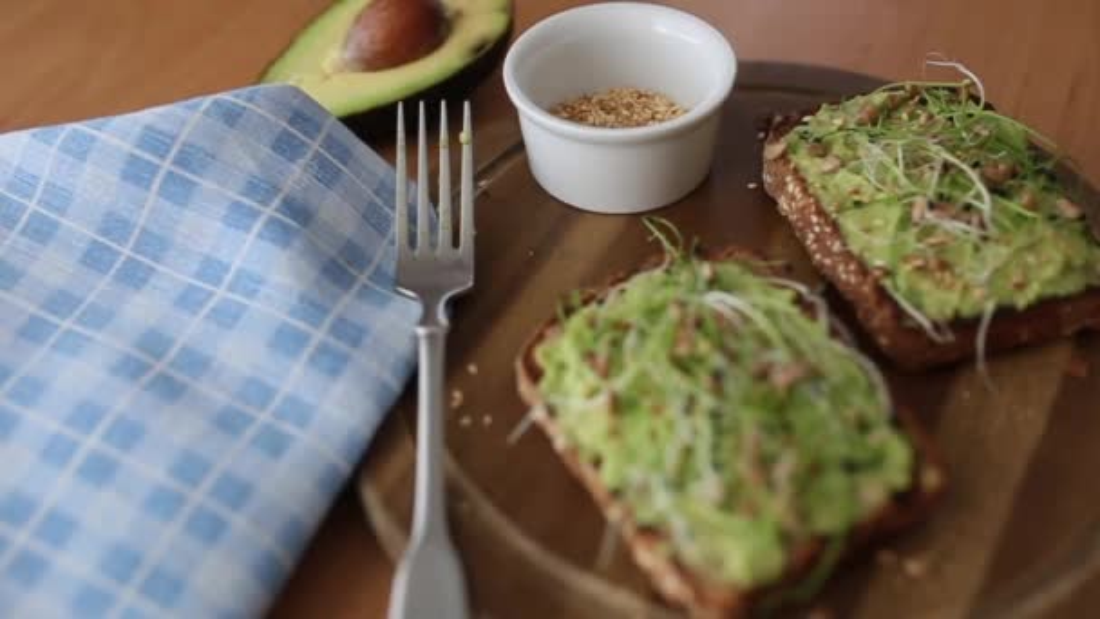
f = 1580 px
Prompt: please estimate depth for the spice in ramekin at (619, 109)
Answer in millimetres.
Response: About 551 mm

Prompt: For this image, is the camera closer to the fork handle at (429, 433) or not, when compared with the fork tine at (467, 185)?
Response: Yes

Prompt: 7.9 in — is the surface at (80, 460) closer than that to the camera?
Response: No

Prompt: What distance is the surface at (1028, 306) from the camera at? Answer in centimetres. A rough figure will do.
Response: About 47 cm

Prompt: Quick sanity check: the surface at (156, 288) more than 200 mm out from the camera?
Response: Yes

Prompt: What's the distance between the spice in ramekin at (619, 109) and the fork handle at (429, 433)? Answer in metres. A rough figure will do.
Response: About 0.16 m

